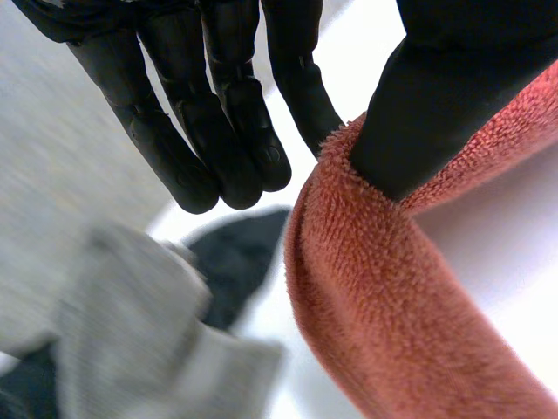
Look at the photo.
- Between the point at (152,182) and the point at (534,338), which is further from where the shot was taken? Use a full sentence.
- Looking at the point at (534,338) and the point at (152,182), the one further back is the point at (152,182).
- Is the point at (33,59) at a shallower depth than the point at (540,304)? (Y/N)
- N
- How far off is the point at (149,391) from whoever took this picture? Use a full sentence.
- The camera sees the point at (149,391) at a depth of 31.0cm.
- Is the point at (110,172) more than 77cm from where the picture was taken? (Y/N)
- N
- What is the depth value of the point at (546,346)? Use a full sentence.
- Relative to the camera, the point at (546,346) sits at a depth of 24.2cm.
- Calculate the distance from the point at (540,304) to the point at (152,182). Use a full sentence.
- The distance from the point at (540,304) to the point at (152,182) is 60.8cm.
